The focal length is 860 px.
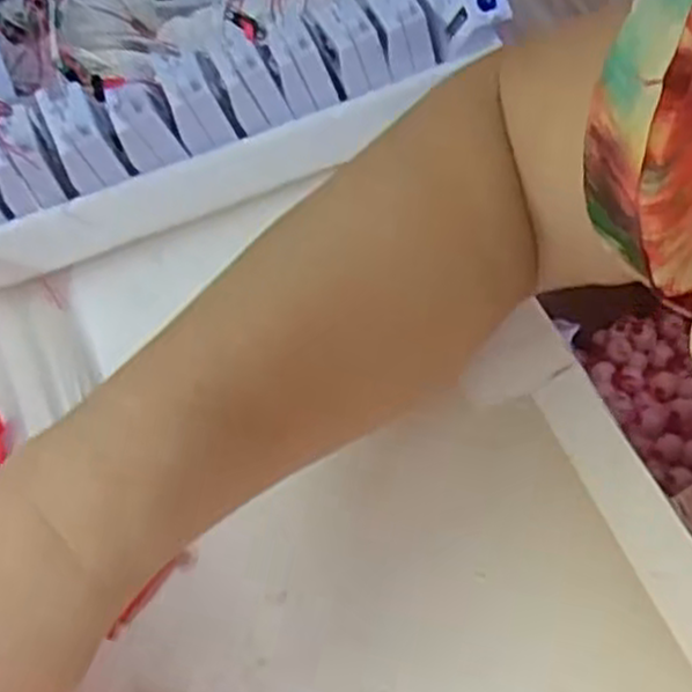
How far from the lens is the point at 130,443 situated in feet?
0.802

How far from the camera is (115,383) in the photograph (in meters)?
0.260

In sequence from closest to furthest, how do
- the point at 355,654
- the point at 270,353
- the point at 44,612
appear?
the point at 44,612, the point at 270,353, the point at 355,654

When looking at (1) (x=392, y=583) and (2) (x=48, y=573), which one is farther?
(1) (x=392, y=583)

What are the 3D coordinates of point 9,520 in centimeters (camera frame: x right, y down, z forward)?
(-8.9, 4.8, 23.8)

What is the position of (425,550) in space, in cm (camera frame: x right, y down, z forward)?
(3.0, 7.7, 31.3)

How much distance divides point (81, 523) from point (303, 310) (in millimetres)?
89

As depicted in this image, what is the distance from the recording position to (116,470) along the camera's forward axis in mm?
241

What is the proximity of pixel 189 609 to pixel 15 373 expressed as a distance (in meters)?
0.153

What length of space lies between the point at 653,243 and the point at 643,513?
0.104 m

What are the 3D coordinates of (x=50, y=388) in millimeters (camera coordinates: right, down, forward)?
(-129, 22, 400)

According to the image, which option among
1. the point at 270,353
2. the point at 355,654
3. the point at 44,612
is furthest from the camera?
the point at 355,654

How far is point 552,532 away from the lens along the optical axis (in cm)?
30.5

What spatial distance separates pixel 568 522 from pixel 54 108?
286 millimetres

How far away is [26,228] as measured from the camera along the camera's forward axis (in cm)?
42.2

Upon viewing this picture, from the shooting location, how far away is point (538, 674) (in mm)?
274

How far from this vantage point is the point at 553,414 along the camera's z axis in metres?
0.339

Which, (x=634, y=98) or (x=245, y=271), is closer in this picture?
(x=634, y=98)

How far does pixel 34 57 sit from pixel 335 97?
19.2 cm

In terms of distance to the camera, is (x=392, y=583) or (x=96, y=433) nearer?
(x=96, y=433)

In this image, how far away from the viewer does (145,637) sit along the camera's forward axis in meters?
0.310

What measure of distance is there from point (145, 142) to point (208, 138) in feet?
0.093

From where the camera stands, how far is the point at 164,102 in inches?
16.36
